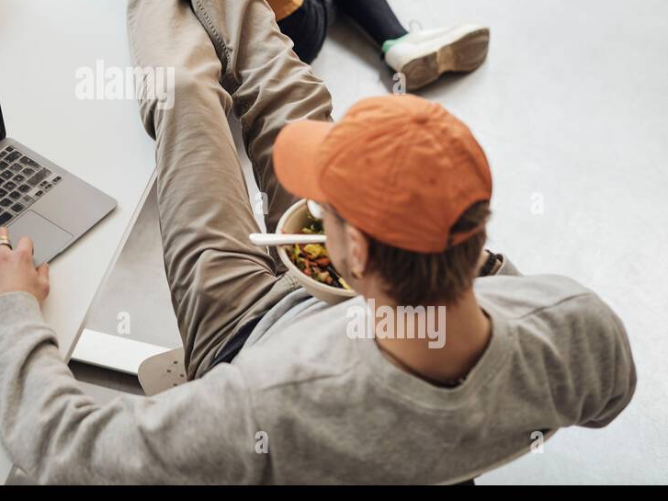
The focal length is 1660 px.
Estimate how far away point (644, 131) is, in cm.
342.5
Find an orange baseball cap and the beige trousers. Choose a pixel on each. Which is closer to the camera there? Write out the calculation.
Orange baseball cap: pixel (389, 170), depth ~ 183.9 cm
Beige trousers: pixel (195, 124), depth ~ 240.7 cm
Comparison: 183.9 < 240.7
Closer: orange baseball cap
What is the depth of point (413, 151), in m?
1.84
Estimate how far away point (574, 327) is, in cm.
195.1
